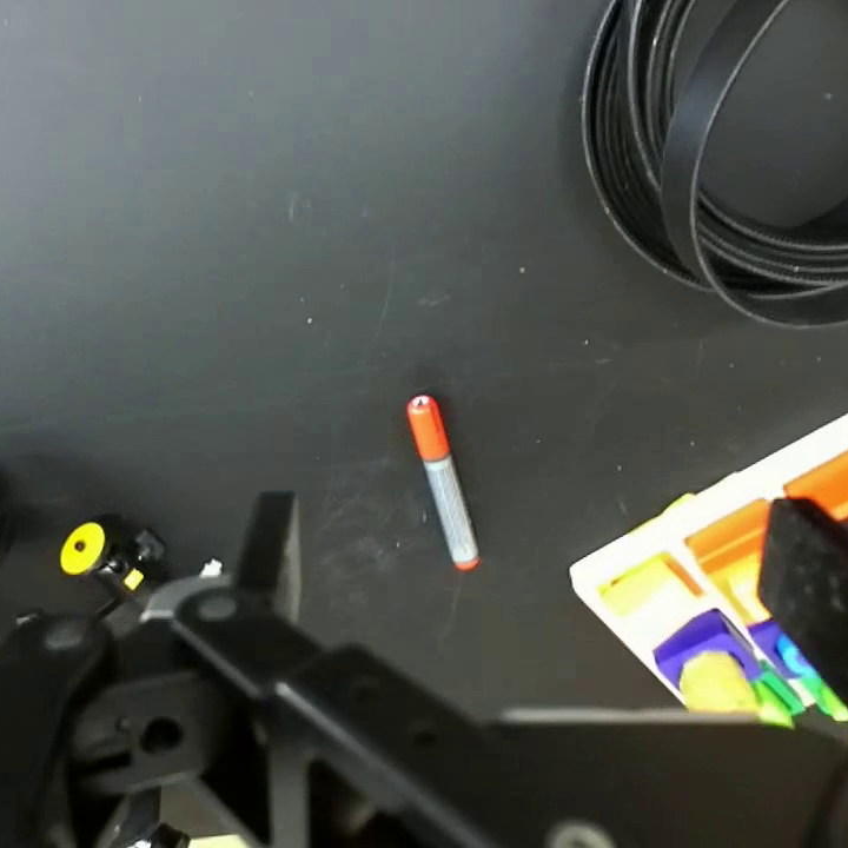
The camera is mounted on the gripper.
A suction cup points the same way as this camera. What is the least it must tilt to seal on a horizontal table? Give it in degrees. 33
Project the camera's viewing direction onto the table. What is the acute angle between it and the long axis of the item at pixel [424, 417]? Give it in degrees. 11
